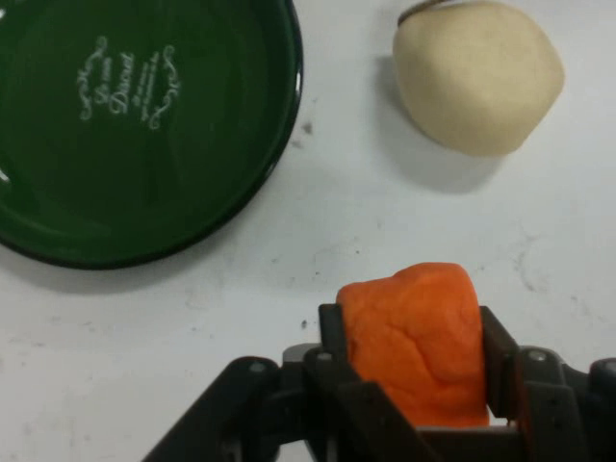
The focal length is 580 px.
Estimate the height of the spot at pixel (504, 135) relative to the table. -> 4.5 centimetres
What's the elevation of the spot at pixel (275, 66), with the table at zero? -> 2.0 centimetres
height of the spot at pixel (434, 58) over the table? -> 5.7 centimetres
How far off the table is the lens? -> 33.2 centimetres
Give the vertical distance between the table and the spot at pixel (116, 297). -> 0.0 centimetres
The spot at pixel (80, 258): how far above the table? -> 2.8 centimetres
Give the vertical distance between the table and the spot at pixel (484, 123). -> 5.1 centimetres
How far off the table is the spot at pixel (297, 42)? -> 3.0 centimetres
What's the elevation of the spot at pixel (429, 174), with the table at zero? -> 0.0 centimetres
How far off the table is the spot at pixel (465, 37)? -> 5.9 centimetres
